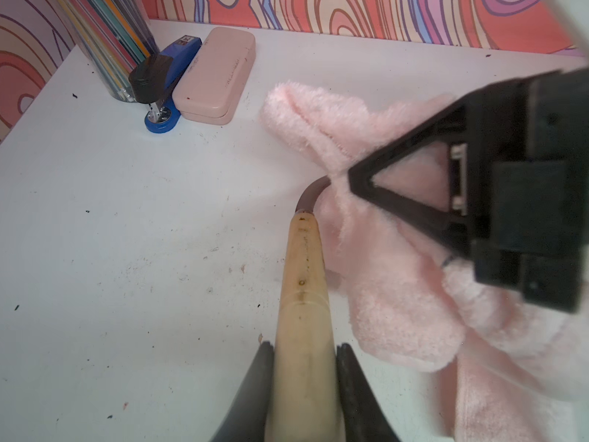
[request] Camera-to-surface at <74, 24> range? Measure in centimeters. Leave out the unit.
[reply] 25.6
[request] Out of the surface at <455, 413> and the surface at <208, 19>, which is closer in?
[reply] surface at <455, 413>
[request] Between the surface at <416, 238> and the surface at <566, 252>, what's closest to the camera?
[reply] surface at <566, 252>
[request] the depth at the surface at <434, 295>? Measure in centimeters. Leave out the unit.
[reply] 12.5
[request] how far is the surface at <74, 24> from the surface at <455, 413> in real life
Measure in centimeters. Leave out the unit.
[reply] 49.1
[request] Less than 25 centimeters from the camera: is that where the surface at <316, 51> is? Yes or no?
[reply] no
